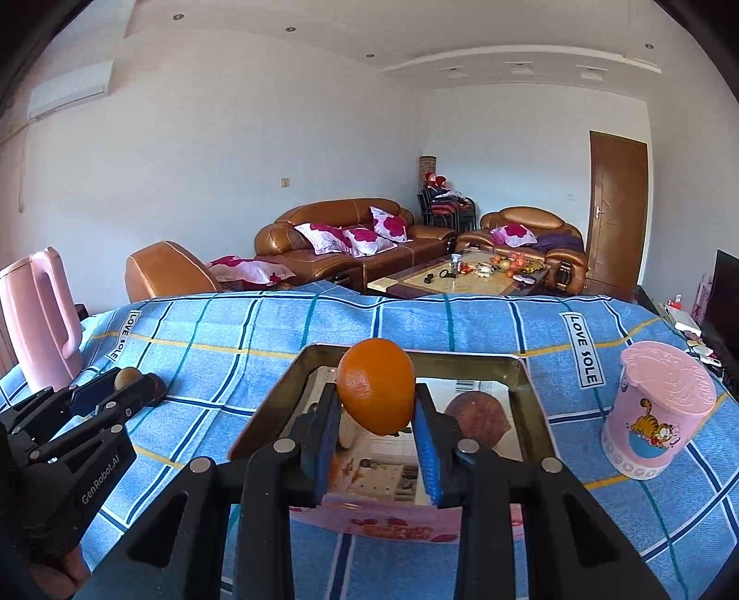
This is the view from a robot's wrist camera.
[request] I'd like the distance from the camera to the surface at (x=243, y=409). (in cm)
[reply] 25 cm
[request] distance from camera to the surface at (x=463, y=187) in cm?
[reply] 383 cm
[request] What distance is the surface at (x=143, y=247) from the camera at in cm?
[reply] 164 cm
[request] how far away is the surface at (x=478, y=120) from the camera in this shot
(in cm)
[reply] 328 cm
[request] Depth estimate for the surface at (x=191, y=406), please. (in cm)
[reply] 24 cm
